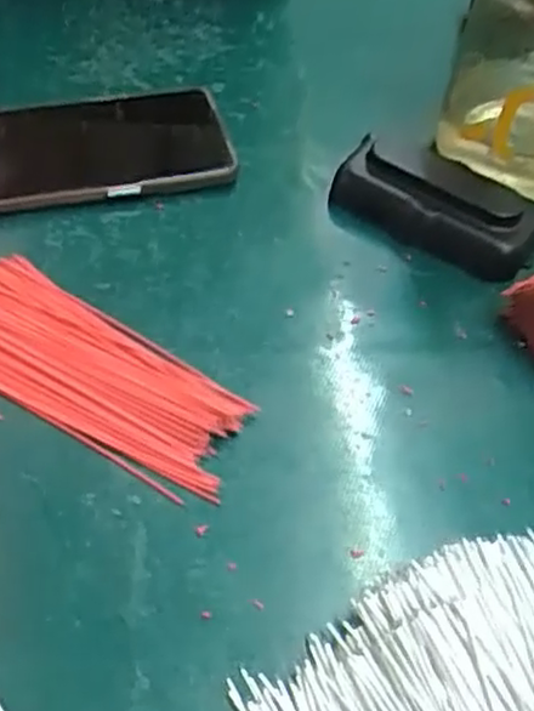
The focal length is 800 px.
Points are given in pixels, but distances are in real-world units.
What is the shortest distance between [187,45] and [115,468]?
0.994 feet

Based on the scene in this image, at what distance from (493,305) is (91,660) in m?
0.253

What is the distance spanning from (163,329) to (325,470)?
0.101 meters

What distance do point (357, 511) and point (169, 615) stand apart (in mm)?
88

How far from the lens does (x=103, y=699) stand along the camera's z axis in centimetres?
26.5

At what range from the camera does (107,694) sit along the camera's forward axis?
0.876 ft

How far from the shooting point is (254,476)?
33.2 cm

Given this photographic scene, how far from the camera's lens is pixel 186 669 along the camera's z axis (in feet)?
0.901

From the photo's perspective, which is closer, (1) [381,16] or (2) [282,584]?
(2) [282,584]

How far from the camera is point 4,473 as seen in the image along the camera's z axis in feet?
1.037

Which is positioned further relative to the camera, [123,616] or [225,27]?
[225,27]

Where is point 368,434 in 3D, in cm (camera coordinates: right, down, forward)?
(4.3, 3.5, 34.9)

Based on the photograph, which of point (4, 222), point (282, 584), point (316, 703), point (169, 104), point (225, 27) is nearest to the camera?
point (316, 703)

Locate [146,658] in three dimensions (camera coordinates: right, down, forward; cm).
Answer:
(-4.3, 10.8, 27.5)

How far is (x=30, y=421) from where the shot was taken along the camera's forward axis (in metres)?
0.331

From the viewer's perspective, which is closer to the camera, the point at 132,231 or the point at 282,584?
the point at 282,584

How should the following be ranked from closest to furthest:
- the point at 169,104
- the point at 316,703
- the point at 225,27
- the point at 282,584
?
the point at 316,703 → the point at 282,584 → the point at 225,27 → the point at 169,104

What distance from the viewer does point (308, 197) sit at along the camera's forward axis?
441 millimetres

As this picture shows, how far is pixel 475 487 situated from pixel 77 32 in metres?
0.381

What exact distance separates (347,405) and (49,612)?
0.506ft

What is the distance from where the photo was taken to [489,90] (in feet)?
1.554

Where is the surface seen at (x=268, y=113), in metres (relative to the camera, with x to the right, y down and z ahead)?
(0.000, -0.140, 0.484)

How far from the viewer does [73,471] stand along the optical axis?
32.0 centimetres
